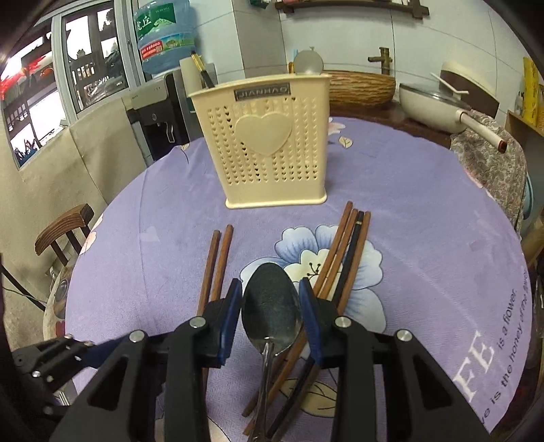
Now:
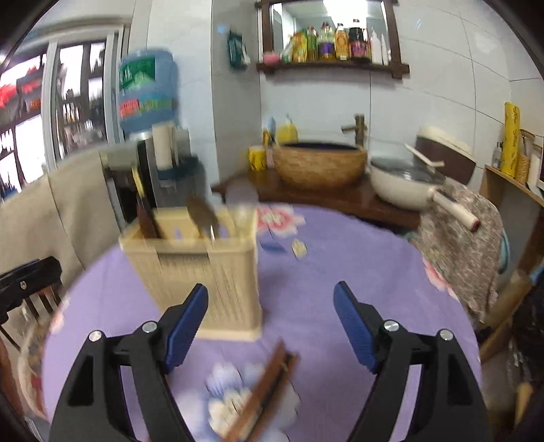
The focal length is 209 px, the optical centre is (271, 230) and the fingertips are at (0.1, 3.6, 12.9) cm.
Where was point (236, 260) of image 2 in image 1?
[317, 89]
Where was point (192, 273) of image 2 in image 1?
[270, 109]
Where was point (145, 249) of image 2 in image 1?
[219, 88]
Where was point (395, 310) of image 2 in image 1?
[446, 188]
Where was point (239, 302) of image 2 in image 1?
[313, 149]
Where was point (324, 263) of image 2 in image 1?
[372, 152]
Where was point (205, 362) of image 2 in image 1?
[272, 228]
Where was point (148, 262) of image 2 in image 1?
[221, 105]
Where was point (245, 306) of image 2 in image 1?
[319, 156]
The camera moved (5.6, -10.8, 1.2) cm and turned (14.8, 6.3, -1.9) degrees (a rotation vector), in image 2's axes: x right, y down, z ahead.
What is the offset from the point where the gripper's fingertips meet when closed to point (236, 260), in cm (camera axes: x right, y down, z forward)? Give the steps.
Same point in image 1: (317, 89)
Lens distortion: too large to triangulate
Estimated depth ≈ 17.4 cm
Right of the camera = (x - centre x) · depth / focal length = (236 - 271) · 17.4 / 209 = -2.9 cm
Down from the camera = (y - centre y) · depth / focal length = (260 - 230) · 17.4 / 209 = 2.5 cm
Offset = (right, down, depth) - fingertips = (-2.9, 2.5, 17.4) - (0.1, 3.6, 12.9) = (-3.0, -1.1, 4.5) cm
Between the fingers? no
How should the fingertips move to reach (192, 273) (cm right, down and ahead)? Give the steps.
Same point in image 1: (270, 109)
Lens distortion: too large to triangulate
Estimated depth ≈ 18.3 cm
Right of the camera ≈ -7.4 cm
Down from the camera ≈ 4.1 cm
Offset = (right, down, depth) - fingertips = (-7.4, 4.1, 18.3) - (0.1, 3.6, 12.9) = (-7.5, 0.5, 5.4) cm
Between the fingers? no
